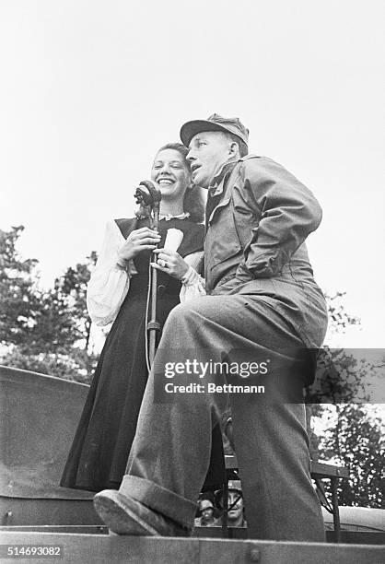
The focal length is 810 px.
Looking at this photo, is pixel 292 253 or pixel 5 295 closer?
pixel 292 253

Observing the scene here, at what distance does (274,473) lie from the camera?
124 inches

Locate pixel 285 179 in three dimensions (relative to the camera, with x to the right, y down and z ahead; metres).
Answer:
(0.41, -0.46, 3.59)

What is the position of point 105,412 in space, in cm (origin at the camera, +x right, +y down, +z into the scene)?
(-41, 61, 377)

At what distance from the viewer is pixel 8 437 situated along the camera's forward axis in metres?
3.98

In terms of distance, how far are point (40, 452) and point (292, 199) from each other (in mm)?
1720

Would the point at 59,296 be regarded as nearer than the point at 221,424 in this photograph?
No

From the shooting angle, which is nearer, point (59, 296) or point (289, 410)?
point (289, 410)

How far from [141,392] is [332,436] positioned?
87 cm

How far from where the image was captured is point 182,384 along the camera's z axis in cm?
317

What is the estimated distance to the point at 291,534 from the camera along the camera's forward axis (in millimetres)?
3074

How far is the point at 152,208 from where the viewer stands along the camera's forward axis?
13.0ft

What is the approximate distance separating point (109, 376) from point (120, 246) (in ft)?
2.07

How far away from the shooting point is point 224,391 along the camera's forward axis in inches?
125

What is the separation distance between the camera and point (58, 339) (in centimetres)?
456

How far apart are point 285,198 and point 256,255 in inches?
11.3

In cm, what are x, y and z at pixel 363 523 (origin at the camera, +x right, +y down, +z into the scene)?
(73, 103, 346)

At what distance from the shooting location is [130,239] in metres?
3.90

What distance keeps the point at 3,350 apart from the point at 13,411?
0.68m

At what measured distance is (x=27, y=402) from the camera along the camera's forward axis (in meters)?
4.08

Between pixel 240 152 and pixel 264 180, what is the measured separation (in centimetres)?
28
